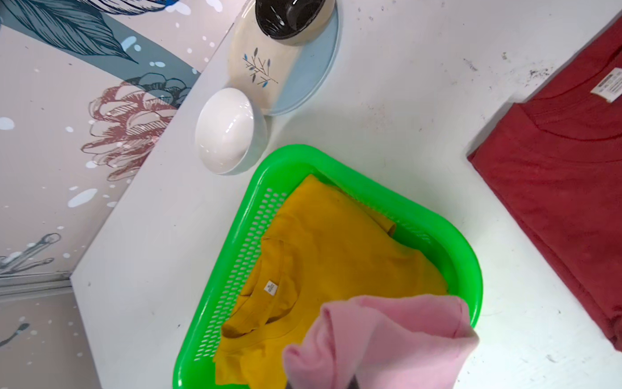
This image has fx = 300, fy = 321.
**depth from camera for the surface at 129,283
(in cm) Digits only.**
63.6

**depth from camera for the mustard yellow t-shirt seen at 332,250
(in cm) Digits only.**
32.3

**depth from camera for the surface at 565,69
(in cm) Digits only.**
29.3

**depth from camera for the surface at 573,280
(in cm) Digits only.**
26.3

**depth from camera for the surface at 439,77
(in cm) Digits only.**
35.8

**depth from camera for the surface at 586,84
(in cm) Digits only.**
27.9

